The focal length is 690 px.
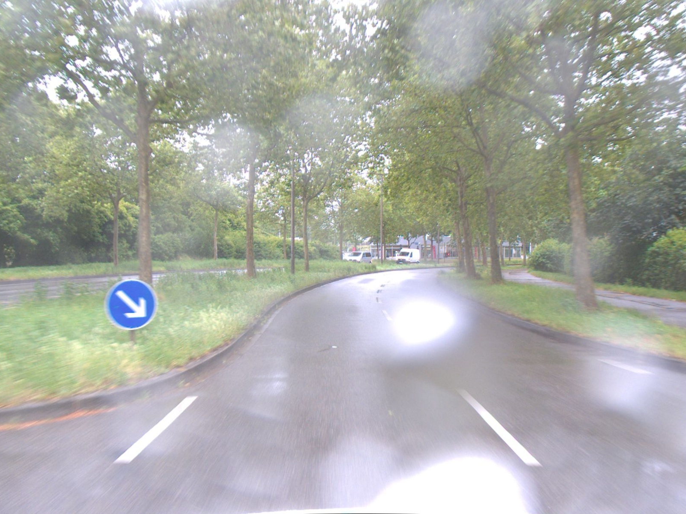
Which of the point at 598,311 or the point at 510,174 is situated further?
the point at 510,174

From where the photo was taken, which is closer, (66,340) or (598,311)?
(66,340)

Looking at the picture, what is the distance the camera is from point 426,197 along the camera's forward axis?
180ft

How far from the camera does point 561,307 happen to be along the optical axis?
17.3 meters

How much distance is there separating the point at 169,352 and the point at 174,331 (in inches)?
38.4

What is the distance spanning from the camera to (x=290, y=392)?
7854 millimetres

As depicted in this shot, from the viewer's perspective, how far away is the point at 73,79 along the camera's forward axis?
18471mm

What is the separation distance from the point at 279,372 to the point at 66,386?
2566 mm

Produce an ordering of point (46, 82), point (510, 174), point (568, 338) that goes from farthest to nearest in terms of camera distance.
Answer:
1. point (510, 174)
2. point (46, 82)
3. point (568, 338)

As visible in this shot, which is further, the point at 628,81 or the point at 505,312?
the point at 505,312

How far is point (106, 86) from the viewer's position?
1909cm

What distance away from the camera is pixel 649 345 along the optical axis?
37.4 feet

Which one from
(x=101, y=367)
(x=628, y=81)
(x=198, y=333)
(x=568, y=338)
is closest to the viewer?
(x=101, y=367)

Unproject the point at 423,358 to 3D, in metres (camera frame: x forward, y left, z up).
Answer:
(10.64, -1.24, -1.49)

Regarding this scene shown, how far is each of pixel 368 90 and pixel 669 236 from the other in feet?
78.5

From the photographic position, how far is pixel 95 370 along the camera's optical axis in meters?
7.56

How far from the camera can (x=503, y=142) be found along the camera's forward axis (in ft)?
113

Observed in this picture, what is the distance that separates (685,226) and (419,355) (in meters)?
28.2

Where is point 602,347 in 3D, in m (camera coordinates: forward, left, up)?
(12.42, -4.70, -1.57)

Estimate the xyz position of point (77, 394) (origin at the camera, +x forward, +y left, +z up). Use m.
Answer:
(8.32, 3.15, -1.56)

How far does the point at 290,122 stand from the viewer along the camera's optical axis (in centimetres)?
2245

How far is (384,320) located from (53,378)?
943 cm

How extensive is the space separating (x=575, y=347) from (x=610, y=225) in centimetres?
2982
